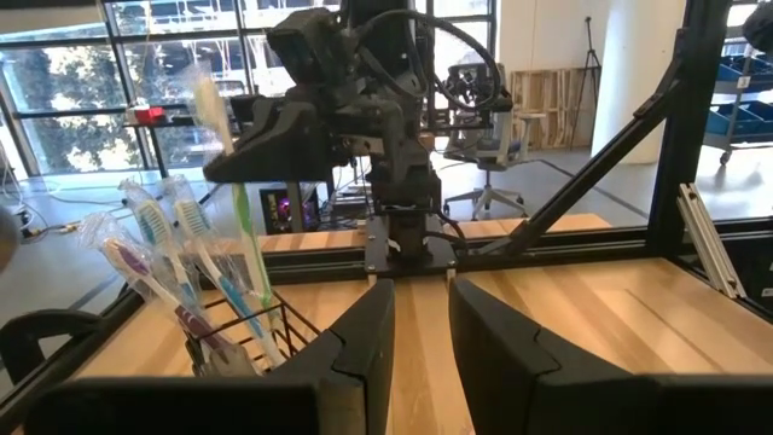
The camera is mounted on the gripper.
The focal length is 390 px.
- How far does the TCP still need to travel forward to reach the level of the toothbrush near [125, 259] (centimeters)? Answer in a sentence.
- Along the tool axis, the toothbrush near [125, 259] sits beyond the tool tip by 10.9 centimeters.
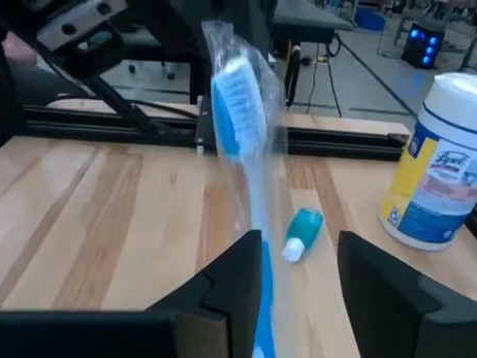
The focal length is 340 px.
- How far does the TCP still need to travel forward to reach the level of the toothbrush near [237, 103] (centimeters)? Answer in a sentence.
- Along the tool axis, the toothbrush near [237, 103] sits beyond the tool tip by 1.1 centimeters.
